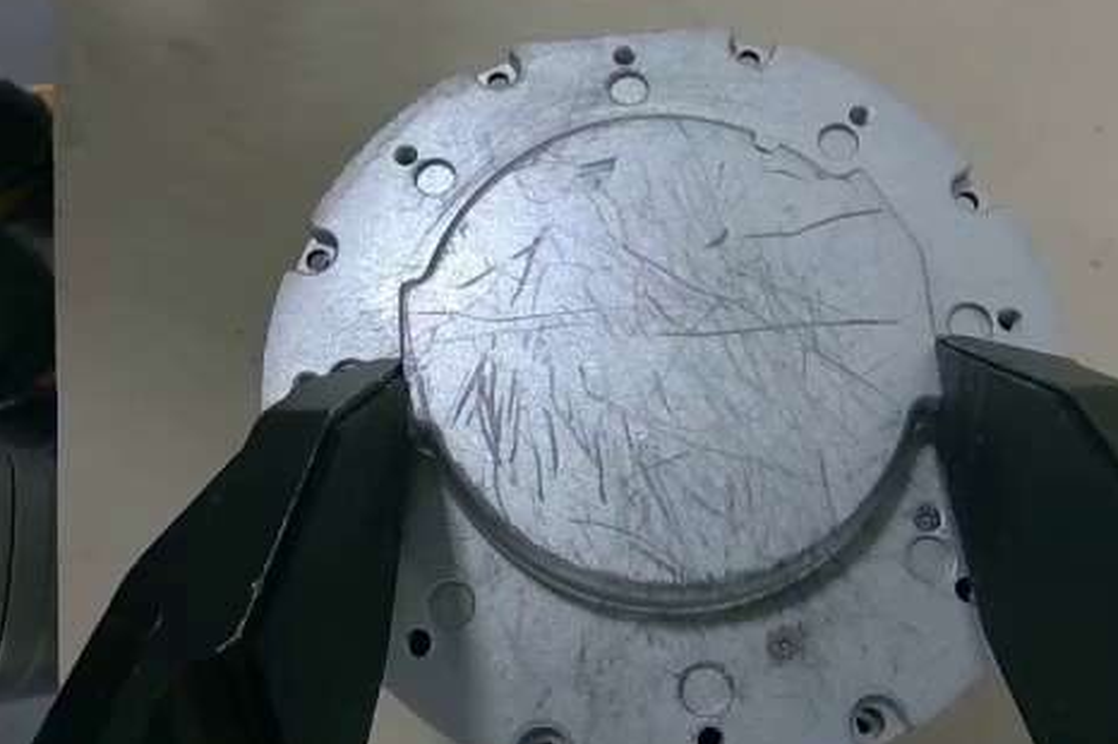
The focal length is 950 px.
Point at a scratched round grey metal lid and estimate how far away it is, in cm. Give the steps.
Location: (663, 265)
Endpoints: (275, 319), (940, 478)
Span in the image = √((940 - 275)² + (478 - 319)²) = 684 px
Actual span ≈ 7.1 cm
Depth = focal length × actual span / span in the image = 950 × 7.1 / 684 = 9.9 cm
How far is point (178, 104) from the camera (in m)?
0.156
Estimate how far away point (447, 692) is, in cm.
8.9
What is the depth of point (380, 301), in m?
0.104
